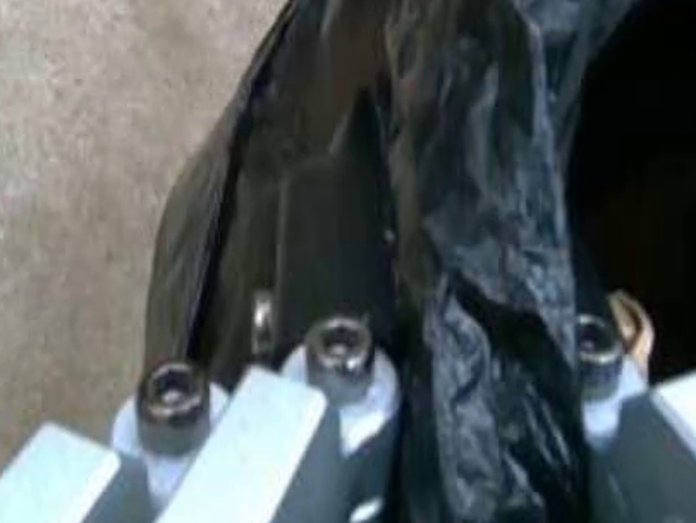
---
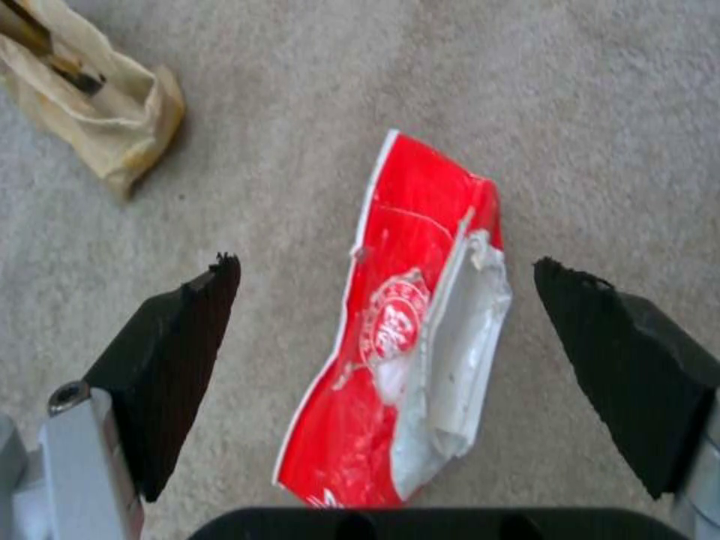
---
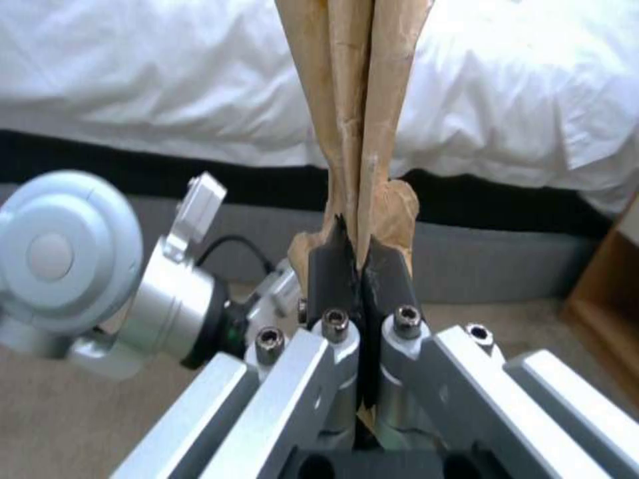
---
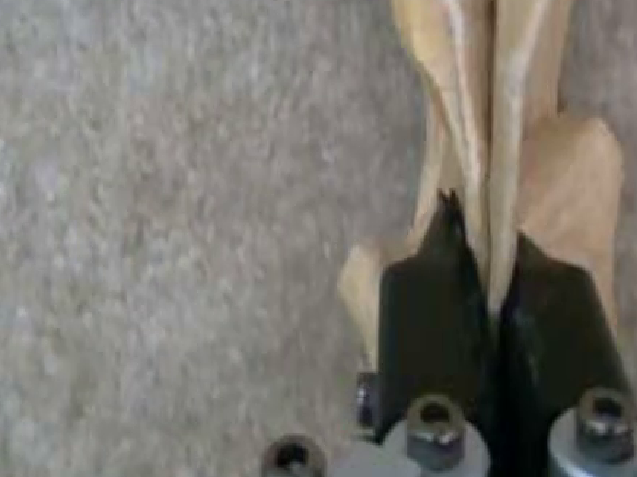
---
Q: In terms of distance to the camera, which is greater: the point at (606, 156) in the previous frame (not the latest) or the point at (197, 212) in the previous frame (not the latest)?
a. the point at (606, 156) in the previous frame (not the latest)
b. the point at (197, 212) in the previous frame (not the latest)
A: a
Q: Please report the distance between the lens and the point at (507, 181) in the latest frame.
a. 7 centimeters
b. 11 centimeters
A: b
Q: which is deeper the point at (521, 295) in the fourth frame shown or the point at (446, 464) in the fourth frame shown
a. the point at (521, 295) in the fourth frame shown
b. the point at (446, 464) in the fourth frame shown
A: a
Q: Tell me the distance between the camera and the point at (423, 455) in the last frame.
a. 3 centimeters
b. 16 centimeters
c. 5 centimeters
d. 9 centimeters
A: d
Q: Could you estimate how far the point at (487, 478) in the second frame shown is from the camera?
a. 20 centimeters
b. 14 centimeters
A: a
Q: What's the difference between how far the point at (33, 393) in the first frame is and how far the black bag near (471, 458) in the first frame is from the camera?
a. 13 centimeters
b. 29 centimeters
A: b
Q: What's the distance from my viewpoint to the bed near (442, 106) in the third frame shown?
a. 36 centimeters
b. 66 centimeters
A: b
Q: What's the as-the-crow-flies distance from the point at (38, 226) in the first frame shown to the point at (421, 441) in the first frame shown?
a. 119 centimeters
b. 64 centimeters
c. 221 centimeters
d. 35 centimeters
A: d
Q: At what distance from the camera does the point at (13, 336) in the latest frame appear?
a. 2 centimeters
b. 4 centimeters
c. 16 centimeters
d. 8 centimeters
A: c
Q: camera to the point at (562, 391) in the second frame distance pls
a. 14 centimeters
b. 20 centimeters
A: b
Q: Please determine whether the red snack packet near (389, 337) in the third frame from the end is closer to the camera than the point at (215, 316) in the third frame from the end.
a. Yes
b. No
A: b
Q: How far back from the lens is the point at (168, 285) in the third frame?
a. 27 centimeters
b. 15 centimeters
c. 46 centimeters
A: a
